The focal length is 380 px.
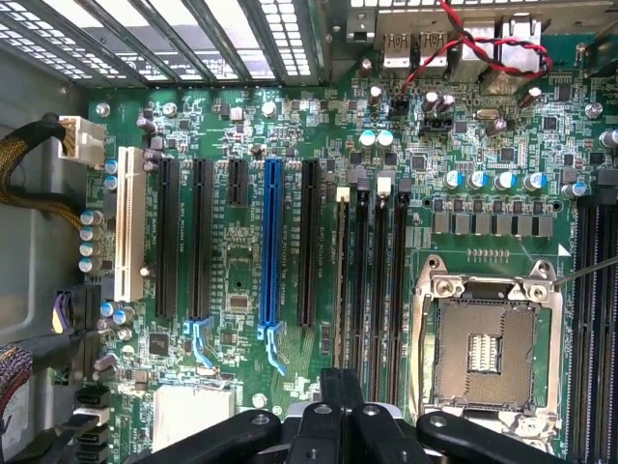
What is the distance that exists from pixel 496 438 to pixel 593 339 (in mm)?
154

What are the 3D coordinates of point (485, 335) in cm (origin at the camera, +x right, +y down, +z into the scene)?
(9.5, 5.3, 20.2)

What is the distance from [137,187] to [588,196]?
0.24 m

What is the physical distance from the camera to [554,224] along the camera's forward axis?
7.79 inches

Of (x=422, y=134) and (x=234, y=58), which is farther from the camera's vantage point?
(x=422, y=134)

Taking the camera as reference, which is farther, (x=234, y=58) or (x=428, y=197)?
(x=428, y=197)

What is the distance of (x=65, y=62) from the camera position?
0.19m

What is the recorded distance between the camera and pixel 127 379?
0.23 m

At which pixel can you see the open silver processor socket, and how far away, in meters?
[488, 343], 0.202 meters

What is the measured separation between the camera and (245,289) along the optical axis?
0.713ft

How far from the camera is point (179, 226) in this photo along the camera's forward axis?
220 mm

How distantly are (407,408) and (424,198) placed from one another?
0.376 ft

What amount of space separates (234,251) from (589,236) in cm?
18.8

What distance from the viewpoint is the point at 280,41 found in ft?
0.54

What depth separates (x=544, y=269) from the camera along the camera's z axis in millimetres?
200

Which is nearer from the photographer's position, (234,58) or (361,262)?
(234,58)

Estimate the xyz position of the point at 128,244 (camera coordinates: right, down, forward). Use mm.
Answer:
(-99, 4, 209)

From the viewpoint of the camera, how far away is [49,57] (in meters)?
0.19
